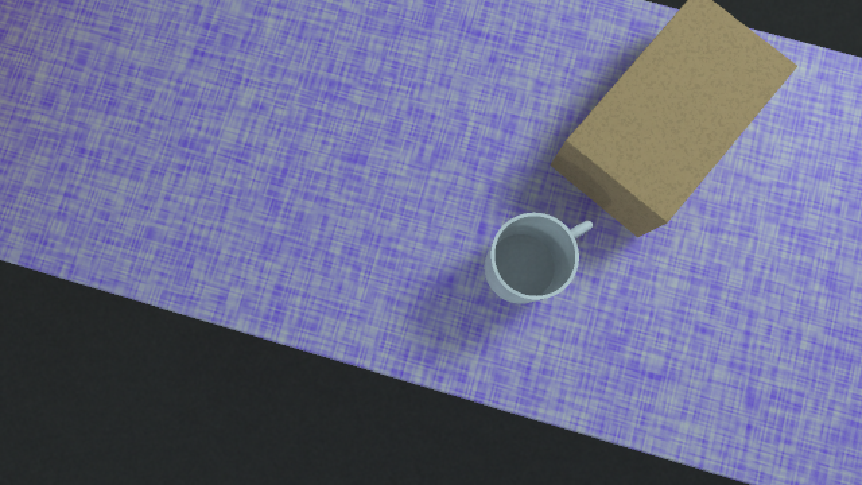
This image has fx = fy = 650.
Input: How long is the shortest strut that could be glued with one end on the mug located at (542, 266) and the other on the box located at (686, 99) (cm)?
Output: 4.2 centimetres.
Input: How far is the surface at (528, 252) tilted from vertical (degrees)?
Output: 90 deg.
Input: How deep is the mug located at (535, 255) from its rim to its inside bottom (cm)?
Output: 11.0 centimetres.
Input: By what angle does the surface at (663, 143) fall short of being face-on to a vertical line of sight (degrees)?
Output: 0 deg.
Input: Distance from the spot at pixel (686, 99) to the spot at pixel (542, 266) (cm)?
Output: 23.6 centimetres.
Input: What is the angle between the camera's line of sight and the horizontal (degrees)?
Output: 82 deg.
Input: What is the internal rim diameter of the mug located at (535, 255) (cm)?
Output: 8.0 centimetres.
